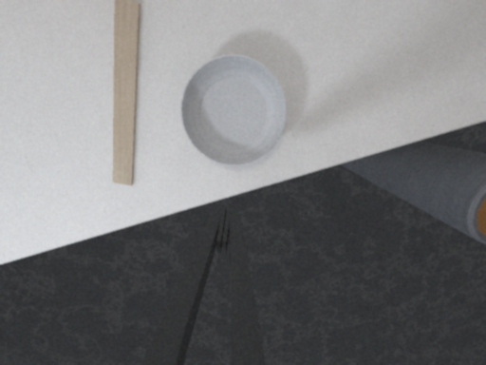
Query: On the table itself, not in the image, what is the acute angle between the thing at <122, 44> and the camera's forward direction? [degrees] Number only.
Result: 15
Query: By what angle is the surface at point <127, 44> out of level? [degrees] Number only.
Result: 0
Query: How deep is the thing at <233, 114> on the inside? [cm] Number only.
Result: 2.0
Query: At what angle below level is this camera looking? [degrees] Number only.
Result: 71
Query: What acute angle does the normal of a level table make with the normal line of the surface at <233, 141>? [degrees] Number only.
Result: 0
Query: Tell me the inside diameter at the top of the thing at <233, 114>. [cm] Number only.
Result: 8.3
